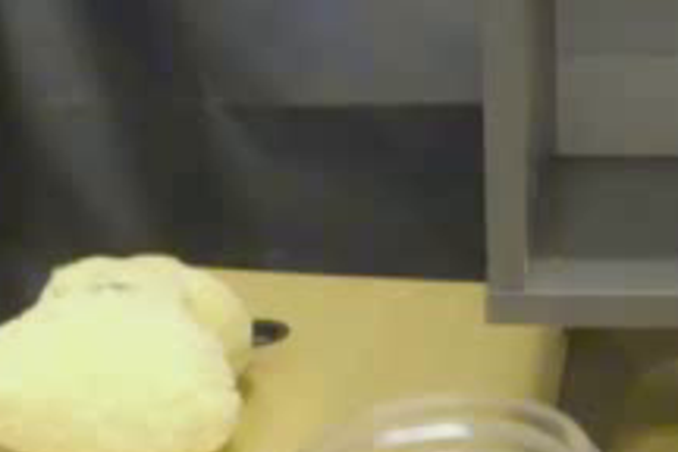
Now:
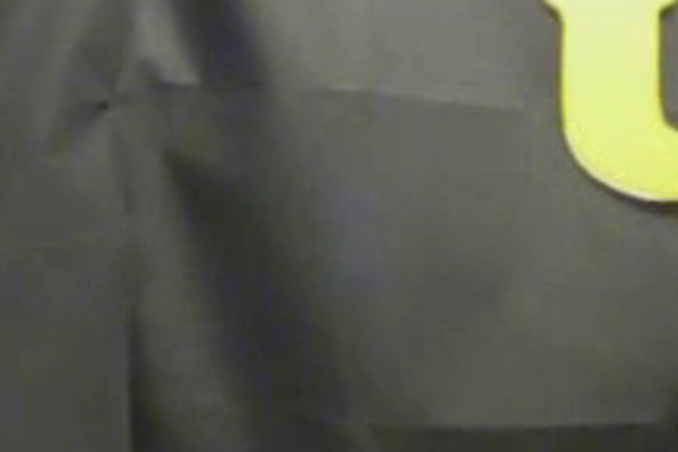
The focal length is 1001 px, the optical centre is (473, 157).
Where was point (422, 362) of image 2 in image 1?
[283, 46]
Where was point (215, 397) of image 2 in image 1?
[88, 102]
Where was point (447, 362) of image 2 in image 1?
[308, 44]
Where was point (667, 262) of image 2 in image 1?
out of view
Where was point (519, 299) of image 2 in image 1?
out of view
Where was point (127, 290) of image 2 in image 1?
[1, 1]
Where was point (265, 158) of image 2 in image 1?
out of view
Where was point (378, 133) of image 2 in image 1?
out of view
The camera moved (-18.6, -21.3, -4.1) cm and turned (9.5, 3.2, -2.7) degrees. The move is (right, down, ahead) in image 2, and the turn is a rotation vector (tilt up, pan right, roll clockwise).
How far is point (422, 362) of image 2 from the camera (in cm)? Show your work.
Same point in image 1: (283, 46)
Lens distortion: too large to triangulate
Depth ≈ 100.7 cm
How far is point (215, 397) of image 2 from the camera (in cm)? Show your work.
Same point in image 1: (88, 102)
Lens distortion: too large to triangulate
Depth ≈ 102.1 cm
